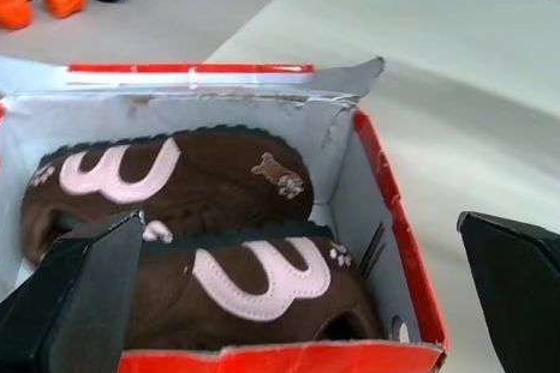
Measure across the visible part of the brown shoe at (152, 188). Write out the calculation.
True size ≈ 14.9 cm
Edges: (22, 209), (304, 165)
Apparent size = √((304 - 22)² + (209 - 165)²) = 285 px
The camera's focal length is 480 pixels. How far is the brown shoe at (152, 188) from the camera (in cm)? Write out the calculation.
Distance = focal length × true size / apparent size = 480 × 14.9 / 285 = 25.1 cm
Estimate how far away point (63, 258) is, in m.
0.075
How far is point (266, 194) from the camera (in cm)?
25.5
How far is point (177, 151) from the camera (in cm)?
25.3
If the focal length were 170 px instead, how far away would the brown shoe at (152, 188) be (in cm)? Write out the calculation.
Distance = focal length × true size / apparent size = 170 × 14.9 / 285 = 8.9 cm
